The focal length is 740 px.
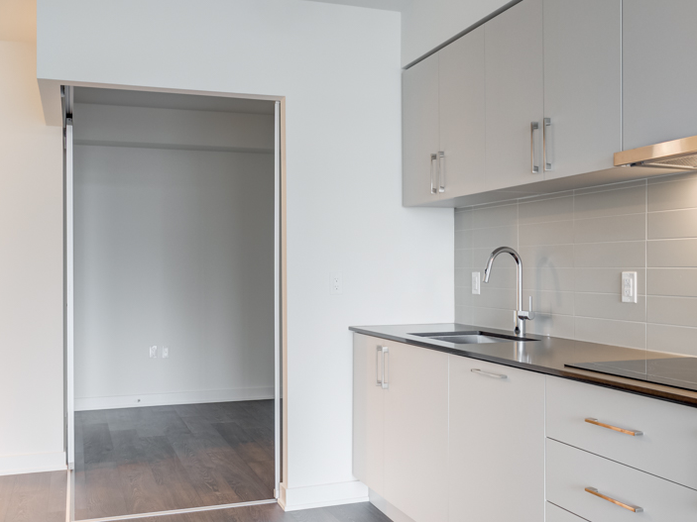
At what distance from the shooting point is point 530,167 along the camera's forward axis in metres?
2.85

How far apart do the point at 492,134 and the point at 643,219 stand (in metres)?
0.73

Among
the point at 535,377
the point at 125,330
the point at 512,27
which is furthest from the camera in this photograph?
the point at 125,330

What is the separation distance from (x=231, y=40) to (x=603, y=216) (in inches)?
76.9

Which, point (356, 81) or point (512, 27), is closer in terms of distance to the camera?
point (512, 27)

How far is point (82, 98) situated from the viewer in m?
5.90

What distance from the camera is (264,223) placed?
688cm

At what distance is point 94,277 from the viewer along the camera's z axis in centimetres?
636

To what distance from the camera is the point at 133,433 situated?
5427 mm

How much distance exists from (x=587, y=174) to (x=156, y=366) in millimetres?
4875

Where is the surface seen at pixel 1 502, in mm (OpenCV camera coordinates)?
(-1818, 1267, 3764)

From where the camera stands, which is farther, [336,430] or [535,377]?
[336,430]

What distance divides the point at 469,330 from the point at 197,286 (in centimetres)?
357

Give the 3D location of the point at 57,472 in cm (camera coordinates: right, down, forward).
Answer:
(-175, 127, 432)

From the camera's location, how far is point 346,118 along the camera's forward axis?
3.90m

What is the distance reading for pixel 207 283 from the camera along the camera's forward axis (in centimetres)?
671

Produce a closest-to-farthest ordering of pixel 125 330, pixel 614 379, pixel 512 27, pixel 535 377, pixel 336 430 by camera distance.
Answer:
pixel 614 379
pixel 535 377
pixel 512 27
pixel 336 430
pixel 125 330

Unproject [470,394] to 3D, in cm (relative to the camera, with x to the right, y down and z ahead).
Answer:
(44, 49, 273)

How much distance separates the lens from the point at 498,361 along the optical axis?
8.38 feet

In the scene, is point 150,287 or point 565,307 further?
point 150,287

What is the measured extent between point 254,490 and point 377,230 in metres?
1.58

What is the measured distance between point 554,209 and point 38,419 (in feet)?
10.5

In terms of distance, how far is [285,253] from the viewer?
3.76 meters
